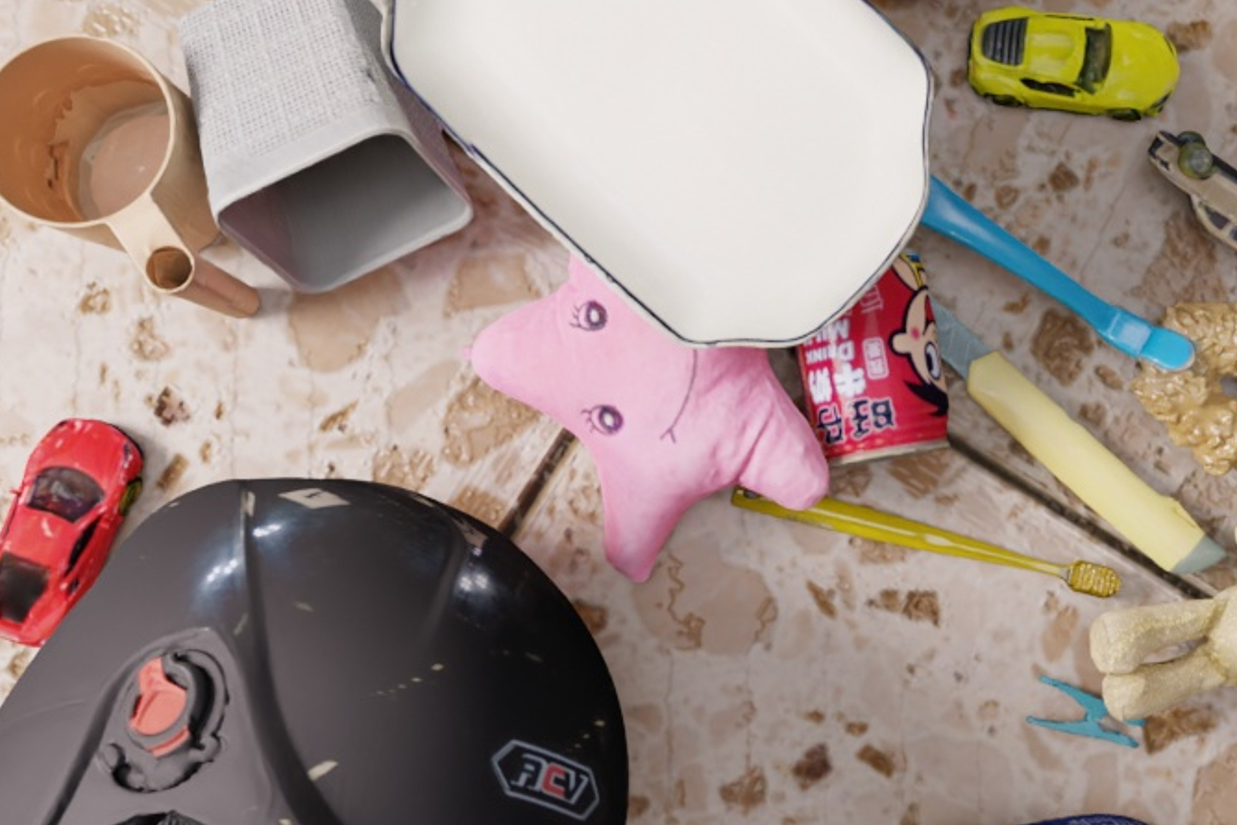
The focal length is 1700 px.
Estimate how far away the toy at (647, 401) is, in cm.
77.7
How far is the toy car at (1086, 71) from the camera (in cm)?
82.7
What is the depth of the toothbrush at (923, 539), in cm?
80.6
